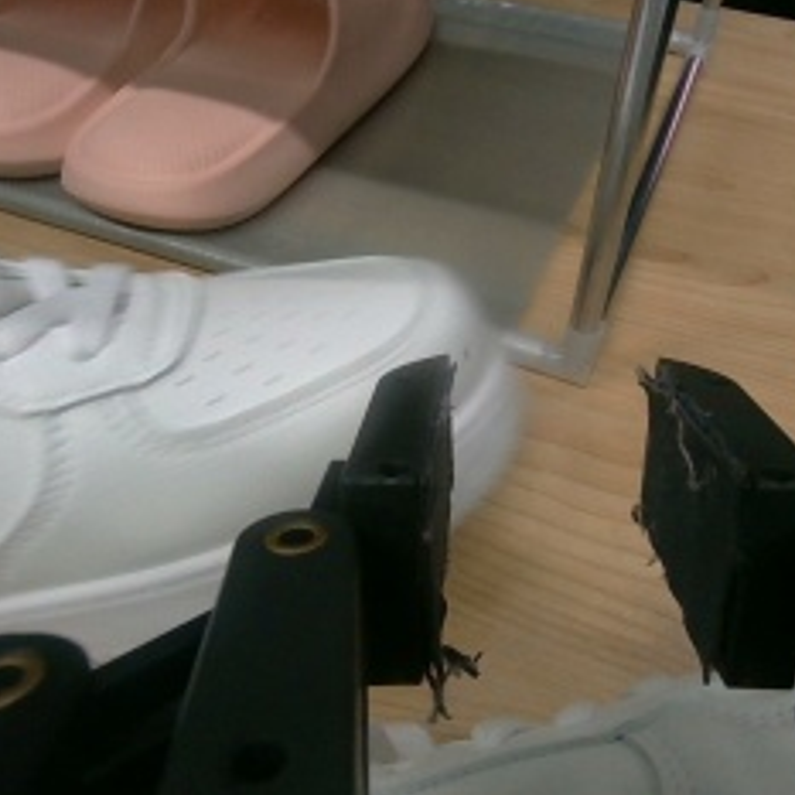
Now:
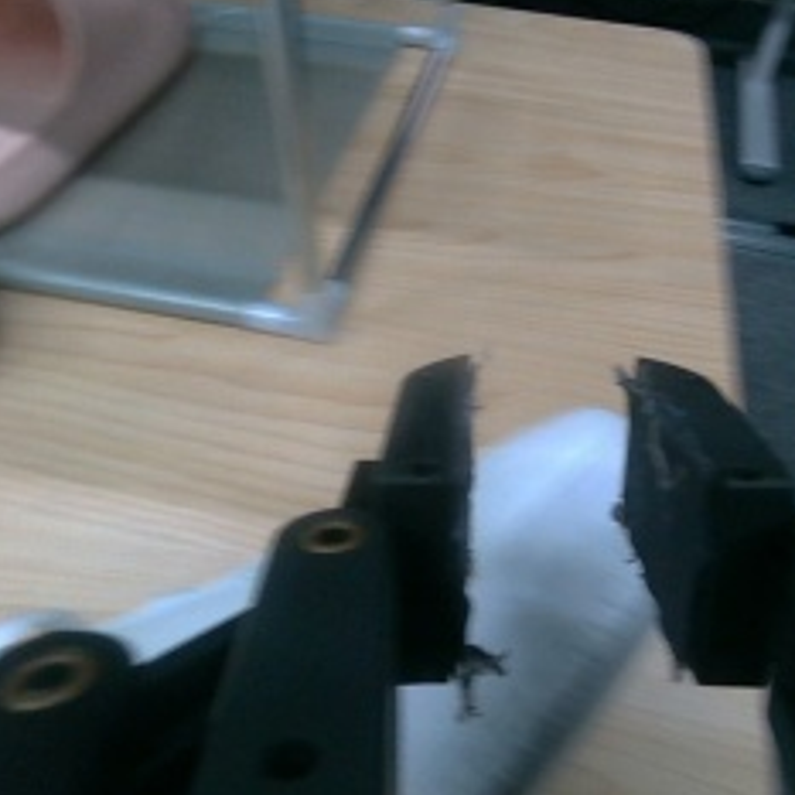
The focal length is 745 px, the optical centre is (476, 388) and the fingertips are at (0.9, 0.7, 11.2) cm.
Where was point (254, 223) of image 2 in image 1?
[501, 237]
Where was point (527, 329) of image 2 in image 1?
out of view
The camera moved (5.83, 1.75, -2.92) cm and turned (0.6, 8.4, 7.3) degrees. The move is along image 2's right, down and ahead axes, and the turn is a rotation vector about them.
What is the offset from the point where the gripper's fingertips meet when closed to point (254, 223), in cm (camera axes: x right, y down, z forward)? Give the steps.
Match in image 1: (501, 237)
Lens distortion: small
Without the rotation = (501, 237) rotated by (-0.6, -8.4, -7.3) degrees = (373, 249)
Shift in x = 373 - 254 = 119 px
Pixels from centre = 373 - 476 = -103 px
Depth = (focal length * move right - pixels from centre * move ahead) / shift = (745 * 5.83 - (-103) * (-2.92)) / 119 = (4343.35 - 300.76) / 119 = 4042.59 / 119 = 34.0 cm
Right of the camera = (x - centre x) * depth / focal length = (254 - 476) * 34.0 / 745 = -10.1 cm
Down from the camera = (y - centre y) * depth / focal length = (223 - 388) * 34.0 / 745 = -7.5 cm
From the fingertips = (right, down, depth) - fingertips = (-10.1, -7.5, 34.0) - (0.9, 0.7, 11.2) = (-11.0, -8.2, 22.8) cm
Between the fingers? no
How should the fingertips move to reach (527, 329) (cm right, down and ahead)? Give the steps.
Match in image 1: out of view, so can't triangulate
Estimated depth ≈ 31.1 cm
Right of the camera = (x - centre x) * depth / focal length = (527 - 476) * 31.1 / 745 = 2.1 cm
Down from the camera = (y - centre y) * depth / focal length = (329 - 388) * 31.1 / 745 = -2.5 cm
From the fingertips = (right, down, depth) - fingertips = (2.1, -2.5, 31.1) - (0.9, 0.7, 11.2) = (1.2, -3.2, 19.9) cm
Between the fingers? no
